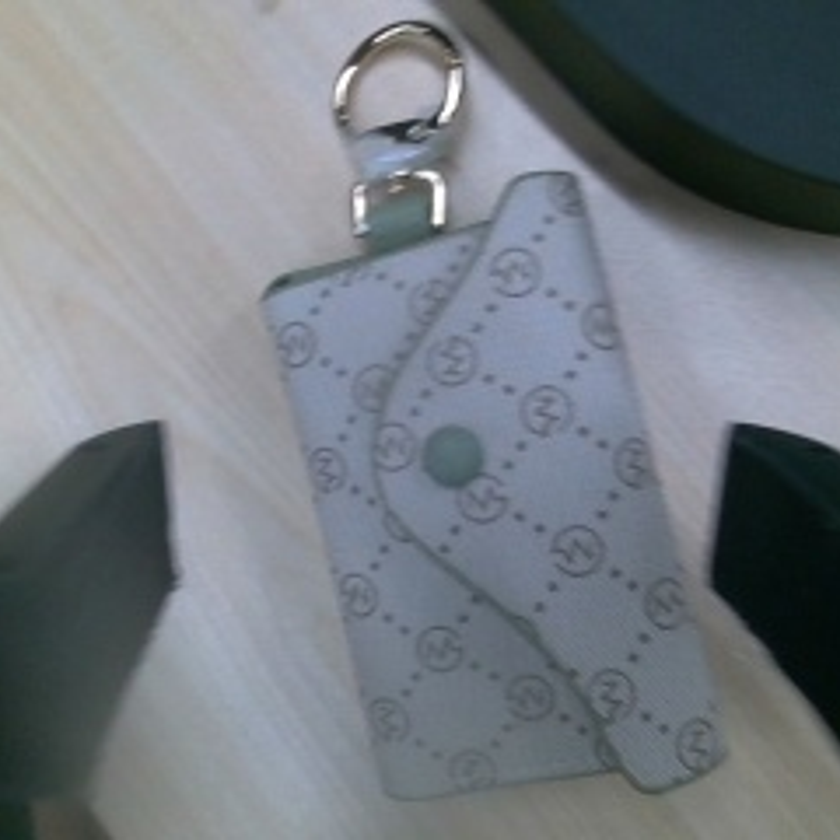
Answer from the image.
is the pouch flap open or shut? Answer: shut
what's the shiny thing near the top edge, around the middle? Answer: a metal ring clip
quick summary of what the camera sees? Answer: A grey patterned pouch with a green button and a metal ring clip lies on a pale wood-look surface between two dark gripper jaws, with part of a dark rounded object at top right.
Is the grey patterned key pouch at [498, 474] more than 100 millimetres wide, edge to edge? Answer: no
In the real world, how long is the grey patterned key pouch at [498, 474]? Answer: 99 millimetres
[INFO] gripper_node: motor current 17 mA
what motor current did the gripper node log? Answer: It logged a motor current of 17 mA.
